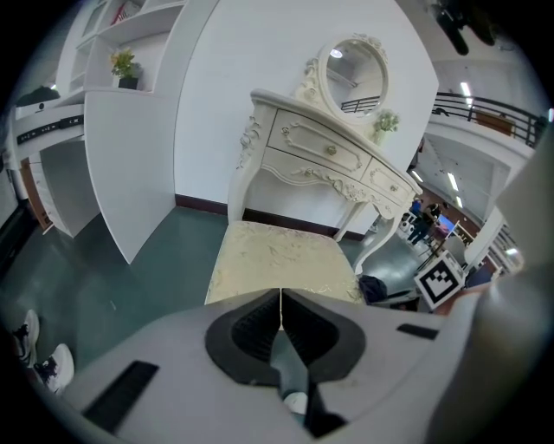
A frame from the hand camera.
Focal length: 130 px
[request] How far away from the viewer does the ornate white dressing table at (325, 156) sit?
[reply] 16.0 inches
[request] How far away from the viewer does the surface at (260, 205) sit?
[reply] 39.8 inches
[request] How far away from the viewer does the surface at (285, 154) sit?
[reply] 15.6 inches
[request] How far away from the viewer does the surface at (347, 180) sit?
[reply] 19.2 inches
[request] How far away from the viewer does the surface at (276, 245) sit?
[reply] 11.8 inches
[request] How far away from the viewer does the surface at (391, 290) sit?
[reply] 39.5 inches
